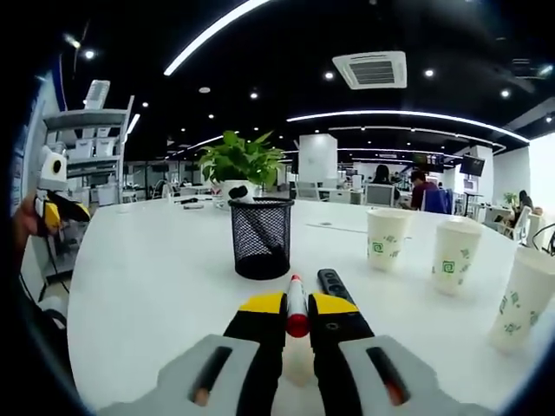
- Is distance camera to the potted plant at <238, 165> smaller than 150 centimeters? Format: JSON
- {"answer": true}
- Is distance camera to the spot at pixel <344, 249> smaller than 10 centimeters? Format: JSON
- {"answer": false}
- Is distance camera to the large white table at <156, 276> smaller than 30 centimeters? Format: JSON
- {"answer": true}
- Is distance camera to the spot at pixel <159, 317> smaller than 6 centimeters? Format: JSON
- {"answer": false}
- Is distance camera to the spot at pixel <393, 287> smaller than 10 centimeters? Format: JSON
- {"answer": false}
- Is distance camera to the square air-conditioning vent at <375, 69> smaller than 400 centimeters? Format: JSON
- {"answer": true}
